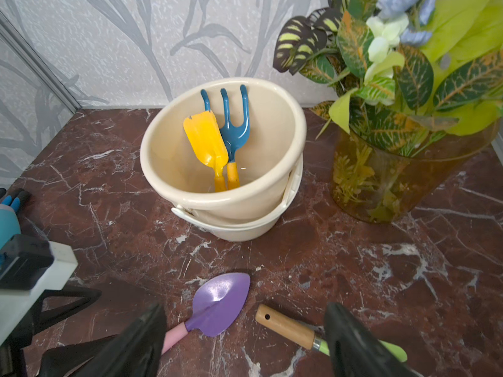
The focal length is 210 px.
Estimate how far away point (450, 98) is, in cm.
22.2
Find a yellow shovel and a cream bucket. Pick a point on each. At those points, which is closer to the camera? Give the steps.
Yellow shovel: at (201, 127), depth ≈ 33.6 cm
Cream bucket: at (268, 157), depth ≈ 41.0 cm
Depths: 33.6 < 41.0
Closer: yellow shovel
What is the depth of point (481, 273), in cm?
30.4
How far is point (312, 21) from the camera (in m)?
0.256
